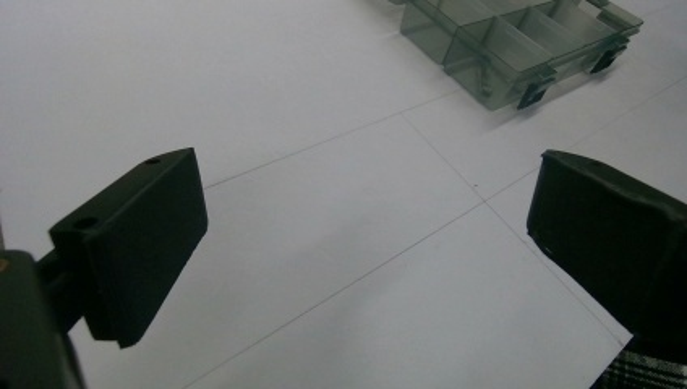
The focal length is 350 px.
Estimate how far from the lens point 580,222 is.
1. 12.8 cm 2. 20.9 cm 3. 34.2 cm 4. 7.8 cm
4
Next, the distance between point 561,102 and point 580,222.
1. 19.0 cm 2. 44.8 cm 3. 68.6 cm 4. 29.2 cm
4
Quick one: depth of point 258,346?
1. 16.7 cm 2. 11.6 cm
1
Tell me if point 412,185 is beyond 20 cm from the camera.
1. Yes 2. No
1
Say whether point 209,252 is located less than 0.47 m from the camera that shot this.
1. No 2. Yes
2
